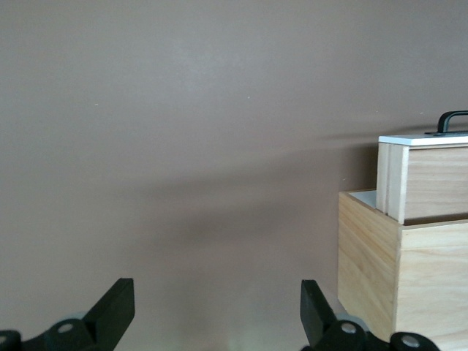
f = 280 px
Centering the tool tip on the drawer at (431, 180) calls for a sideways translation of 12.8 inches to the right.
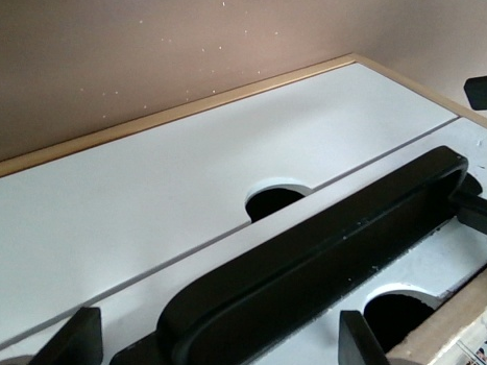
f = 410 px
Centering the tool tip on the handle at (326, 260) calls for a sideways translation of 1.7 inches to the right.
